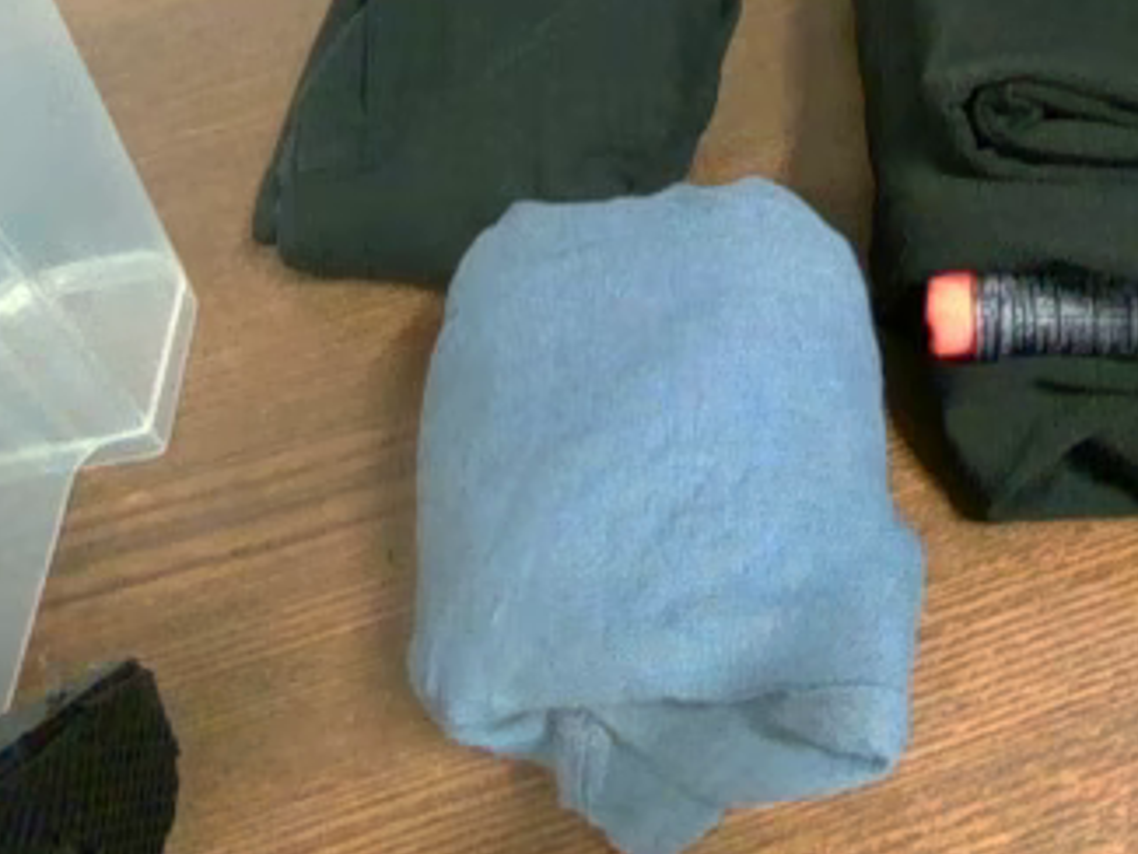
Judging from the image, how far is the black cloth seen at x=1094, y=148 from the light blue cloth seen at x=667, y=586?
14 cm
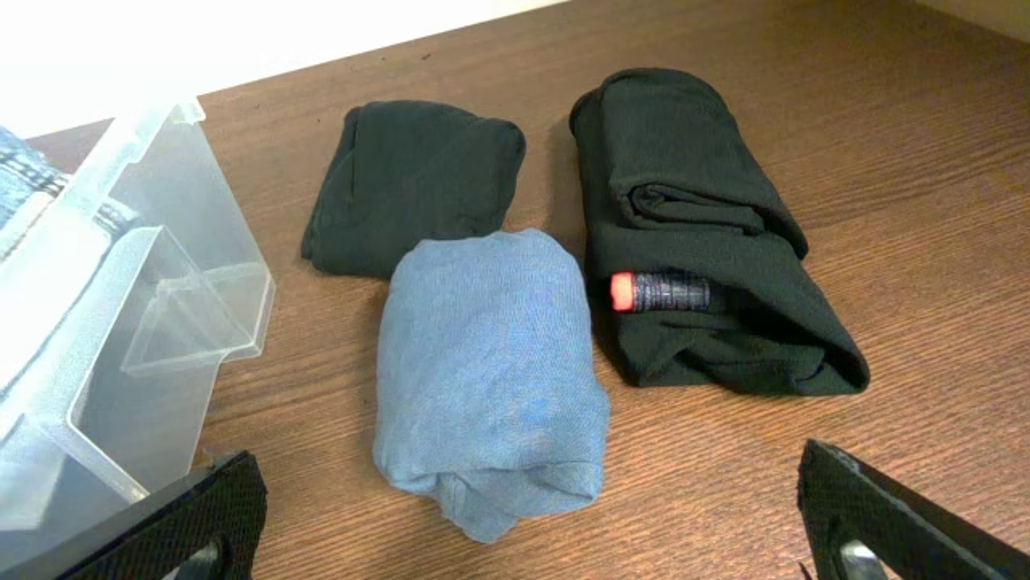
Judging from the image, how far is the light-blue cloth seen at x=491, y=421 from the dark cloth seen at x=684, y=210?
15 cm
